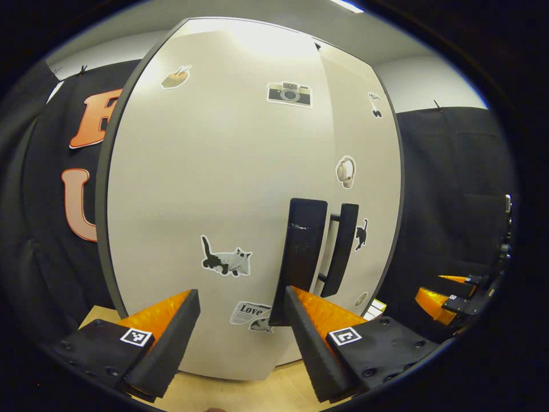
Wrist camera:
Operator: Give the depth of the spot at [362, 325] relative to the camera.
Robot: 2.9 inches or so.
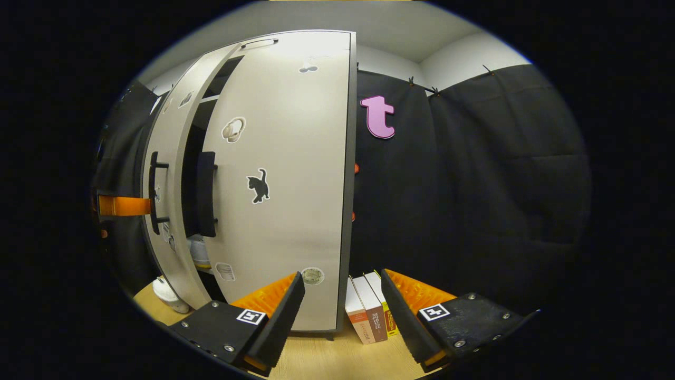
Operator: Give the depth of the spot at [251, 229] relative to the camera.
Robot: 9.4 inches or so.
